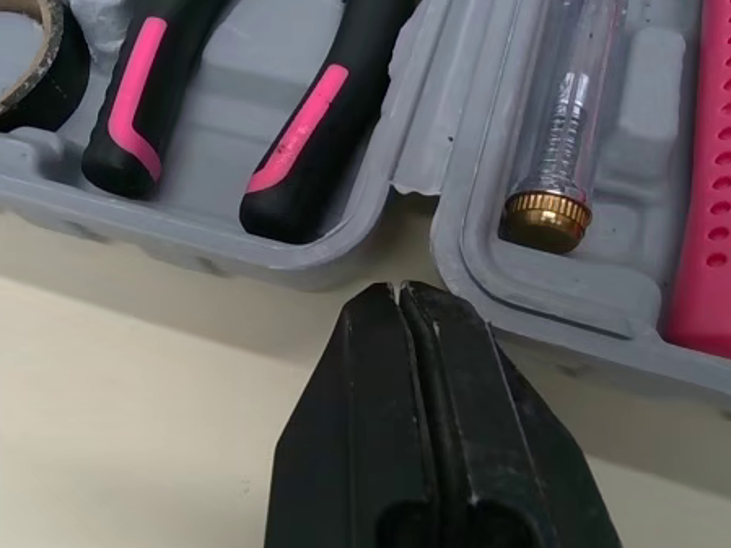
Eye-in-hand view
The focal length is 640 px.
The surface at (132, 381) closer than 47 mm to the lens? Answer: no
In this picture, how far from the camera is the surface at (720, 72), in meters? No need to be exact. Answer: about 0.11 m
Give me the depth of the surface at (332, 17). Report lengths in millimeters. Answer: about 123 mm
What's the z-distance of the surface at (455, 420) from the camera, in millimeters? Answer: about 64 mm
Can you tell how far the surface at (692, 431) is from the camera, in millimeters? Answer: about 102 mm
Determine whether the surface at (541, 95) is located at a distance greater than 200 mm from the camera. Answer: no
